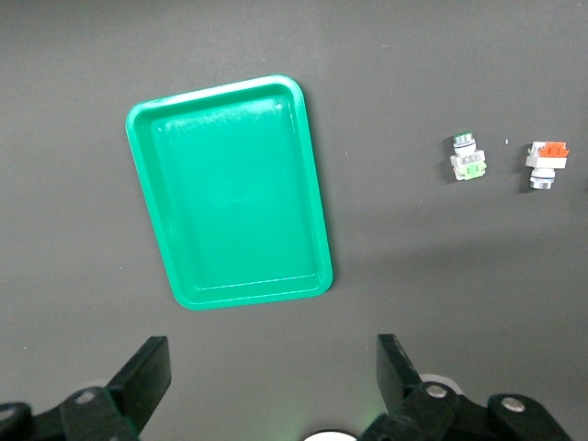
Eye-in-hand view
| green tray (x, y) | column 231, row 193 |
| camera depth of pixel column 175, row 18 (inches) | 20 |
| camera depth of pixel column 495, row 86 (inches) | 19 |
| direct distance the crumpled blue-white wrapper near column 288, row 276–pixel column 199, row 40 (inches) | not visible |
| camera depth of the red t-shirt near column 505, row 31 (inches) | not in the image |
